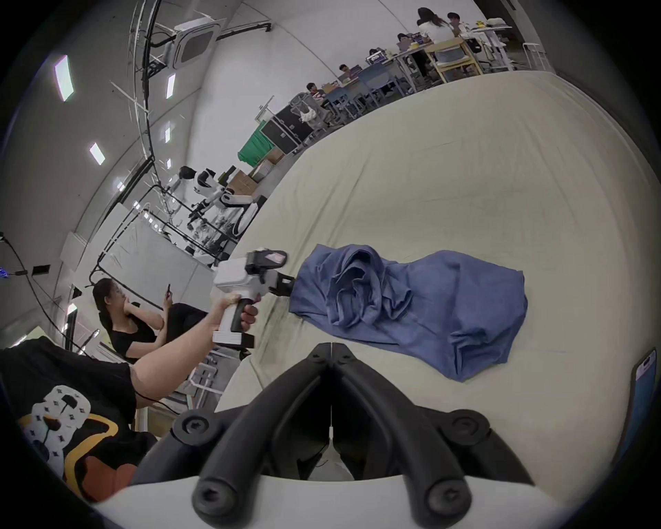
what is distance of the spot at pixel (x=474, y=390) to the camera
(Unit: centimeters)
The spot at pixel (x=474, y=390) sits about 15.7 centimeters away.
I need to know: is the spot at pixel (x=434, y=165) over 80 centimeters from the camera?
no
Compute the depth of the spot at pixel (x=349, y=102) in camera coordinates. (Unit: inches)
The depth is 107.2 inches.
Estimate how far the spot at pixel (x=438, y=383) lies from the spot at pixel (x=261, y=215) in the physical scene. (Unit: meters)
The distance is about 1.297 meters.
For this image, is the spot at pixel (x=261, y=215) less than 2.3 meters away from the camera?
yes
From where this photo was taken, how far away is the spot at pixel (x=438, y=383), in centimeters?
Roughly 19.3 centimeters from the viewpoint.
